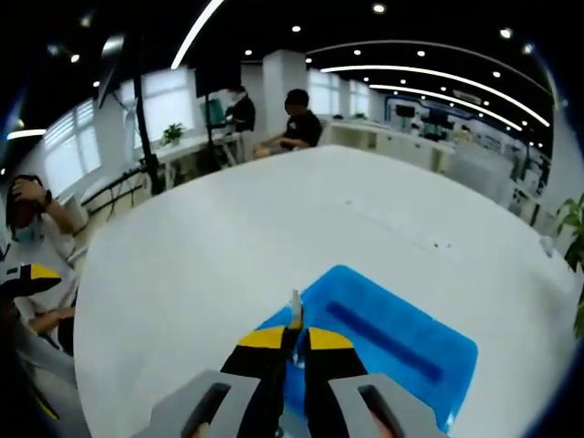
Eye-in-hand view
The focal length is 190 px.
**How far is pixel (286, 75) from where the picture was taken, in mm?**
2671 millimeters.

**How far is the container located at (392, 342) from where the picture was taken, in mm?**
153 millimeters.

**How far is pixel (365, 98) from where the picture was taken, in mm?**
4381 millimeters.

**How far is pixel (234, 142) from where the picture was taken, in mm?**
1920 millimeters.

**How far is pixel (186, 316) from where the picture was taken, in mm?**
190 millimeters.

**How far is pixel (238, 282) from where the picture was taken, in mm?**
238 millimeters.

